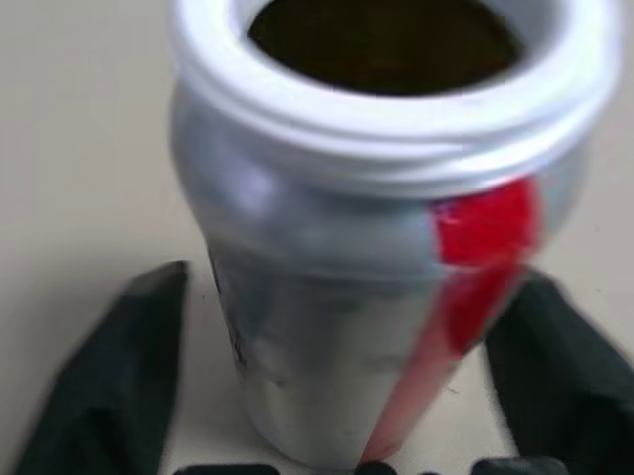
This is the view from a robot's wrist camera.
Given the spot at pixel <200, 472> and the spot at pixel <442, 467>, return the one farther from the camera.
The spot at pixel <442, 467> is farther.
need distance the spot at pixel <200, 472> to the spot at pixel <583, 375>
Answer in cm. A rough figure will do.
6 centimetres or so.
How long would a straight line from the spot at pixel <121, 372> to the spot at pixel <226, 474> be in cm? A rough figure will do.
Roughly 3 centimetres.
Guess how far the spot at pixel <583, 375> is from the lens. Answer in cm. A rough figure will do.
It's 8 centimetres away.
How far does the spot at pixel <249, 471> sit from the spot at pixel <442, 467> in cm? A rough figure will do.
~9 centimetres
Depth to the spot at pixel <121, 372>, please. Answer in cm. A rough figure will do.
The camera is 8 centimetres from the spot at pixel <121, 372>.
